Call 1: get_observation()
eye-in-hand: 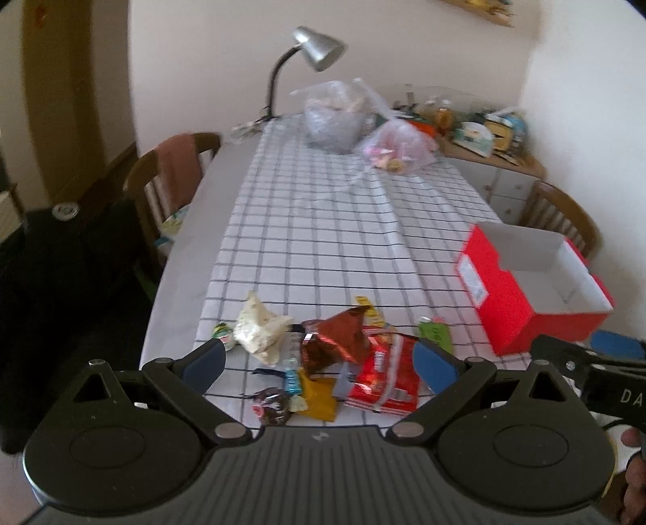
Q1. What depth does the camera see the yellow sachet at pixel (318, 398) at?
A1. About 31.1 centimetres

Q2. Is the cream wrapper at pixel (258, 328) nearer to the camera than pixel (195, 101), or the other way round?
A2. The cream wrapper at pixel (258, 328)

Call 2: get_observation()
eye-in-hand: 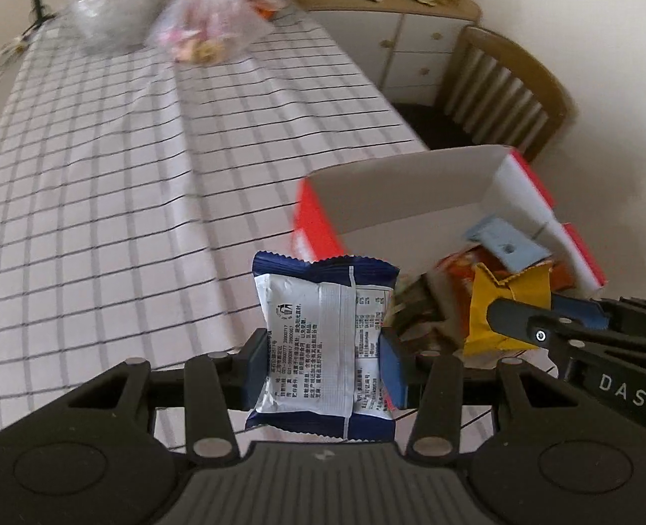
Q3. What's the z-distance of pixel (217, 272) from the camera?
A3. About 37.6 centimetres

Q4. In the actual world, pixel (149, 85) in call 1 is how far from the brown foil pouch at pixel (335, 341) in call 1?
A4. About 127.6 centimetres

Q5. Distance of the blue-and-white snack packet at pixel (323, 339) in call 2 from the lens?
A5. About 14.4 centimetres

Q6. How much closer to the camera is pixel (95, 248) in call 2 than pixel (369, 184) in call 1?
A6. 38.2 centimetres

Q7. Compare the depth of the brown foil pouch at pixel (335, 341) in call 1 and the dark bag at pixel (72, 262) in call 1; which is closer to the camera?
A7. The brown foil pouch

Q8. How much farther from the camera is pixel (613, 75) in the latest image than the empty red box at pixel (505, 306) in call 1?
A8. 24.5 centimetres

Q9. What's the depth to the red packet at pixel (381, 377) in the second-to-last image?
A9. About 31.0 centimetres

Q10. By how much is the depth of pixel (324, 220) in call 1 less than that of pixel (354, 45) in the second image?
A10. 27.1 centimetres

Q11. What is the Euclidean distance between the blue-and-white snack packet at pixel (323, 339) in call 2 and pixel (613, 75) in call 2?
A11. About 99.2 centimetres

